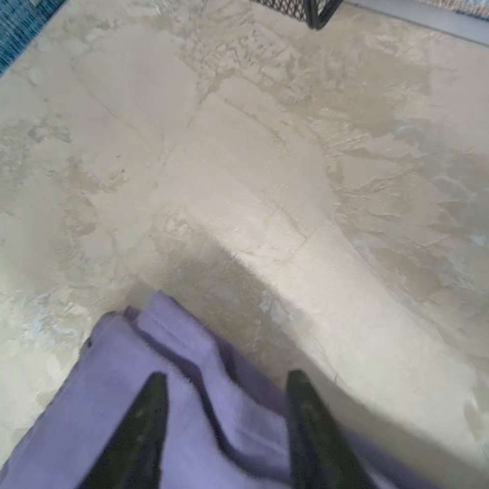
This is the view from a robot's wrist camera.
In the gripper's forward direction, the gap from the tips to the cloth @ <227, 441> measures 0.053 m.
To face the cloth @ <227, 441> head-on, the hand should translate 0.000 m left and 0.110 m down.
